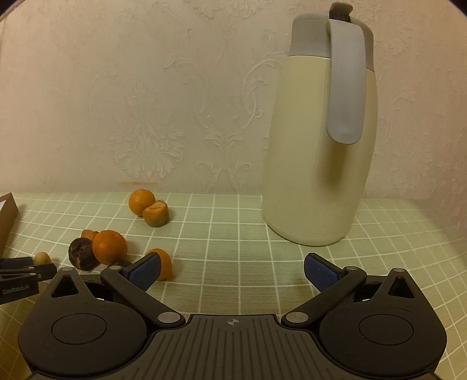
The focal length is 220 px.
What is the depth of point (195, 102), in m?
0.300
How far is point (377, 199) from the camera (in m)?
0.353
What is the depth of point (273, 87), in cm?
28.6
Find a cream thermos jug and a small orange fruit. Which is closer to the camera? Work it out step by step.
Cream thermos jug: pixel (321, 52), depth ≈ 15.3 cm
Small orange fruit: pixel (156, 214), depth ≈ 27.4 cm
Comparison: 15.3 < 27.4
Closer: cream thermos jug
